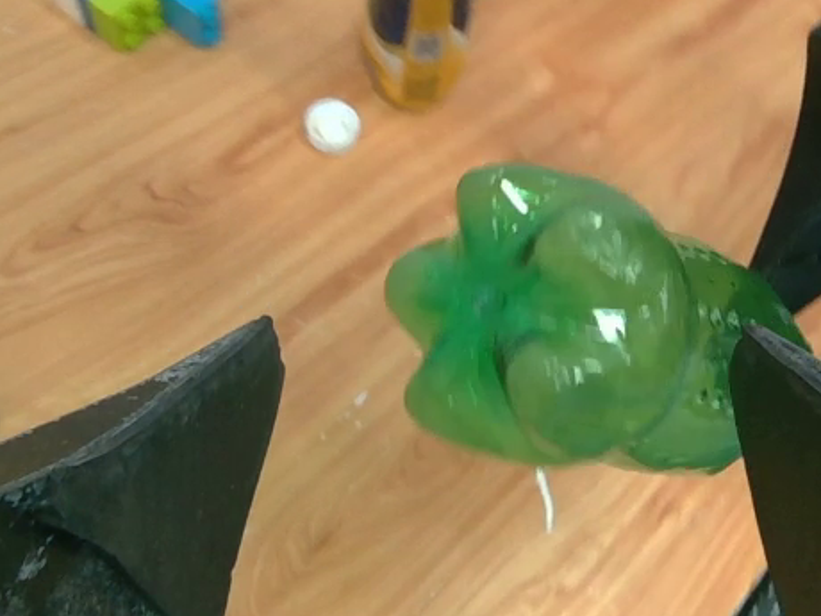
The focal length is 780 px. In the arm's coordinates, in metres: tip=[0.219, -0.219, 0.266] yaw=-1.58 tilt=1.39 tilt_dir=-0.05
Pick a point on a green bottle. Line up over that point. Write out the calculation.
Green bottle: pixel (575, 313)
Going straight down, the gripper lands at: (387, 526)
Offset right in the picture ~ 0.012 m
Offset up in the picture ~ 0.003 m
Picture right, in the arm's axes = (cos(yaw), sin(yaw)) = (cos(-1.58), sin(-1.58)) = (-0.009, -1.000)
Picture up, in the arm's axes = (-sin(yaw), cos(yaw)) = (1.000, -0.009)
Move = offset right * picture right + offset up * picture up = 0.012 * (-0.009, -1.000) + 0.003 * (1.000, -0.009) = (0.003, -0.012) m
Goal = tip + move = (0.219, -0.219) + (0.003, -0.012) = (0.222, -0.231) m
Distance to move = sqrt(0.003**2 + (-0.012)**2) = 0.012 m
Already lined up (within 0.02 m)? 0.012 < 0.02, so yes
